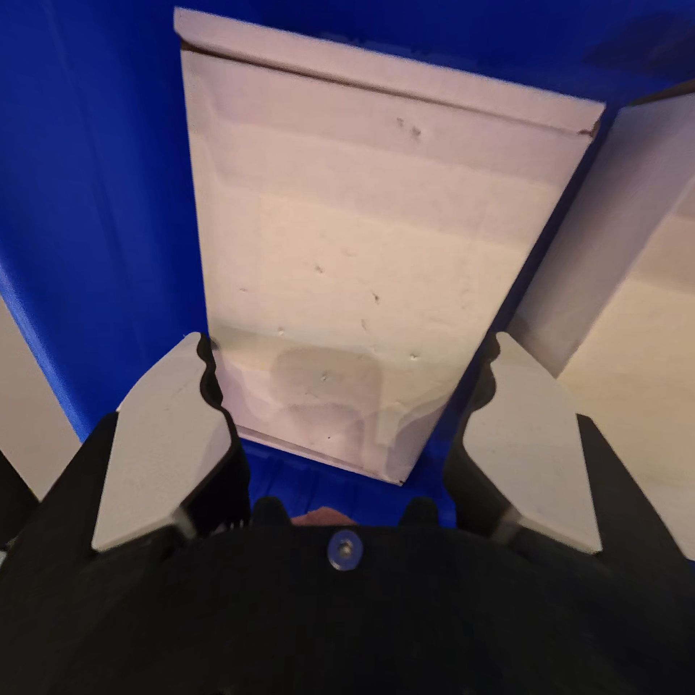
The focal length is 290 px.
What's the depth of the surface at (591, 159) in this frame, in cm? 9.4 centimeters.
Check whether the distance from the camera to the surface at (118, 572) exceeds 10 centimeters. No
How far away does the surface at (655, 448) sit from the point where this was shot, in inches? The camera is 4.2 inches from the surface at (655, 448).
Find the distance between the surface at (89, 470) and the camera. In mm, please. I'd estimate 65 millimeters.
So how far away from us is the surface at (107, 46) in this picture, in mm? The surface at (107, 46) sits about 70 millimeters away.
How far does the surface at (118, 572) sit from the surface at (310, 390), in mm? approx 73 millimeters
